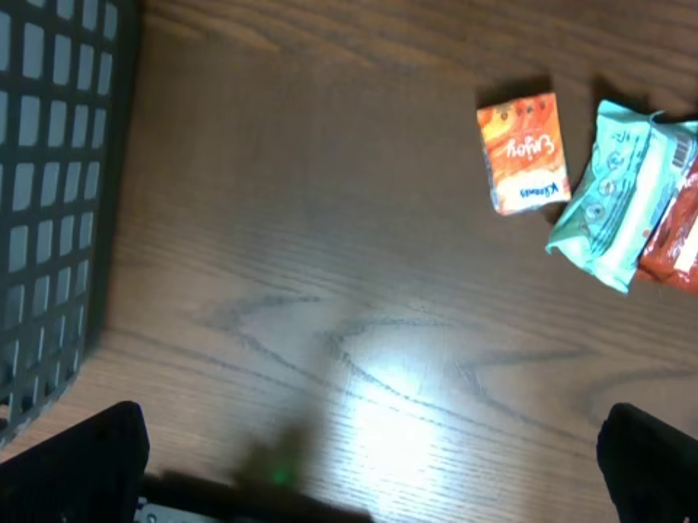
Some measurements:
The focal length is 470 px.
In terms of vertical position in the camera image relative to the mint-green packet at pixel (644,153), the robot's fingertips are further down.
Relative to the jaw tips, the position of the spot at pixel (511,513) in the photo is lower.
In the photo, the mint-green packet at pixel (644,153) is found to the right of the gripper.
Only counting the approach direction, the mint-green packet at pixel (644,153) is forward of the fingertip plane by 232 mm.
